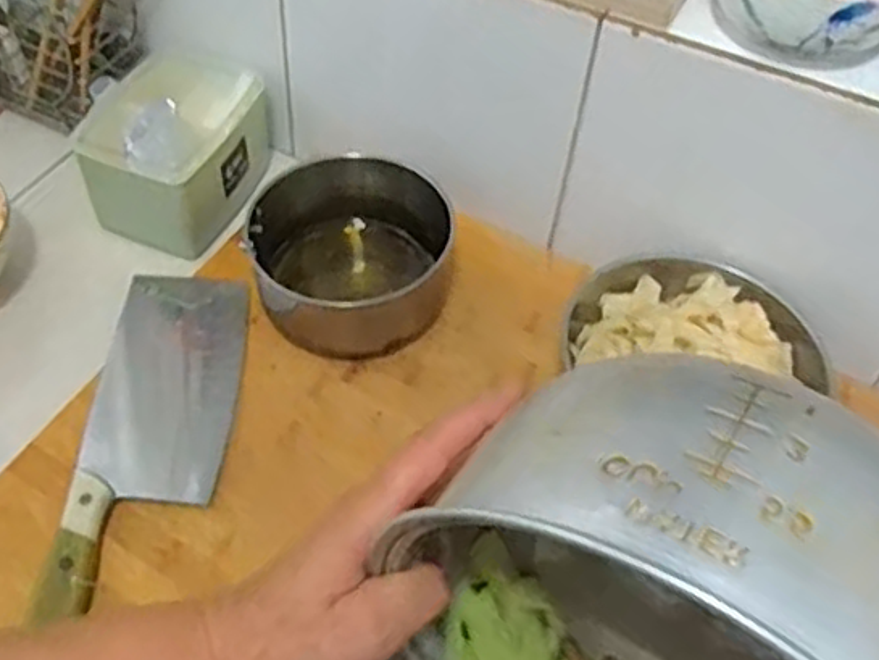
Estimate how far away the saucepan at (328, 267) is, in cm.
67.7
